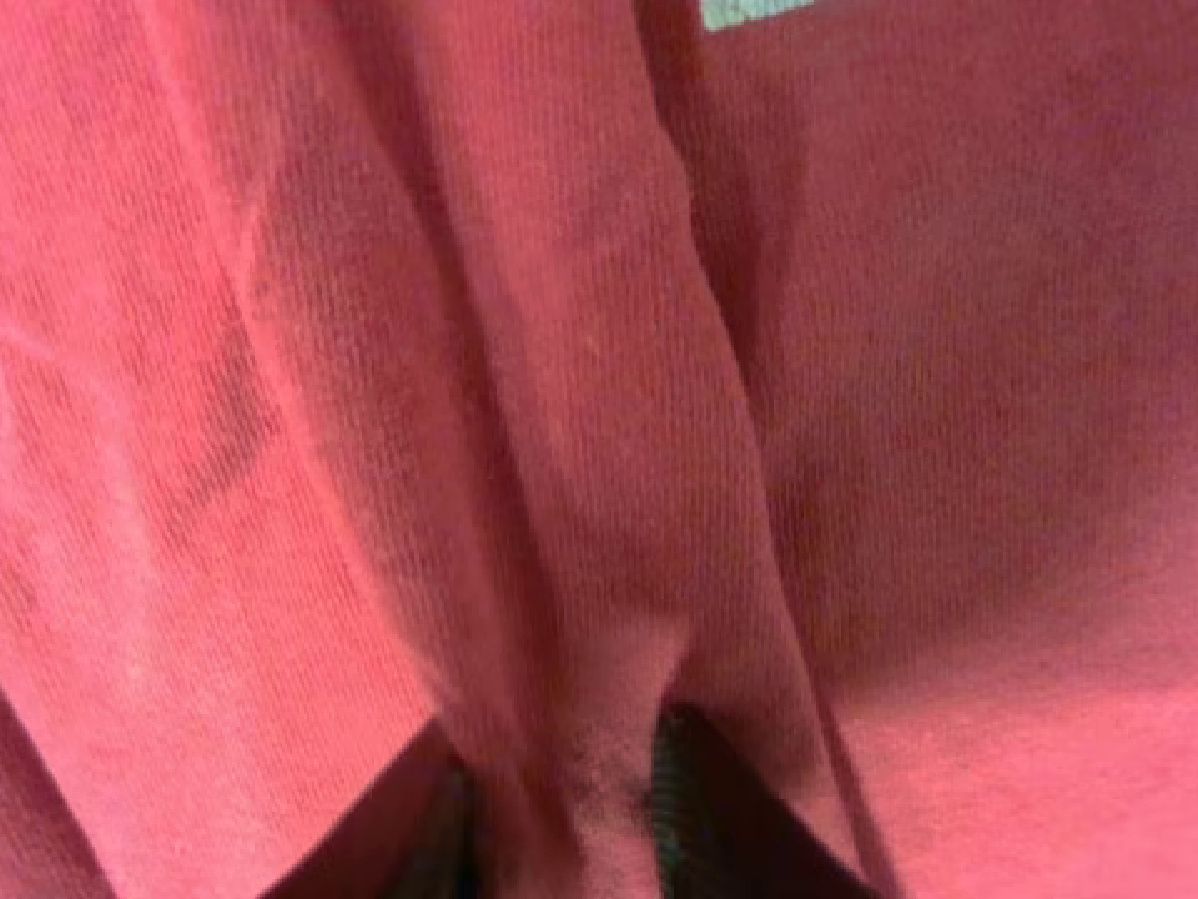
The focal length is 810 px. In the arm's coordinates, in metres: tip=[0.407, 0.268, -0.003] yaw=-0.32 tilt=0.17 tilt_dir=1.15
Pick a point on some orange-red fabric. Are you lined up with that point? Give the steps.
Orange-red fabric: at (527, 370)
Spot straight below the gripper: (565, 744)
Gap right in the image ≈ -0.003 m
Gap up in the image ≈ 0.045 m
Image right, in the arm's axes = (cos(yaw), sin(yaw)) = (cos(-0.32), sin(-0.32)) = (0.949, -0.315)
Image up, in the arm's axes = (-sin(yaw), cos(yaw)) = (0.315, 0.949)
Move = gap right × image right + gap up × image up = -0.003 × (0.949, -0.315) + 0.045 × (0.315, 0.949) = (0.011, 0.044) m
Target = tip + move = (0.407, 0.268) + (0.011, 0.044) = (0.418, 0.312) m
Length of the move = √(0.011² + 0.044²) = 0.045 m
Lined up (within 0.02 m)? 0.045 ≥ 0.02, so no
